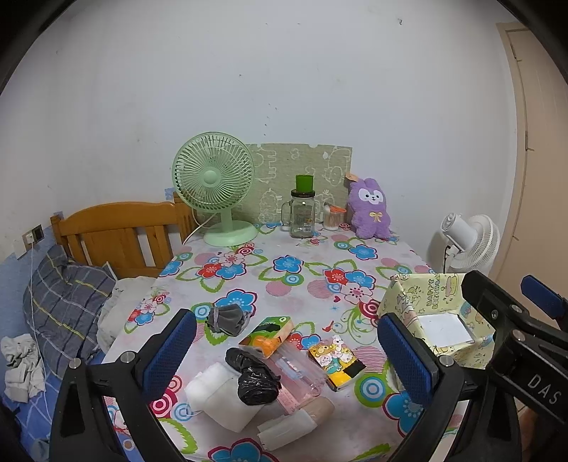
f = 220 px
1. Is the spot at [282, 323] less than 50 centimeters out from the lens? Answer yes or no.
Yes.
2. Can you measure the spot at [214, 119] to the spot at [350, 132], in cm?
Around 46.8 centimeters.
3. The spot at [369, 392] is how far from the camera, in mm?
Around 231 millimeters.
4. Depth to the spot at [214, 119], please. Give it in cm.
Around 61.7 centimeters.
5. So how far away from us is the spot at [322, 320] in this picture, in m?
Around 0.363 meters.
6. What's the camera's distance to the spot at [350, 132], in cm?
Around 65.7 centimeters.
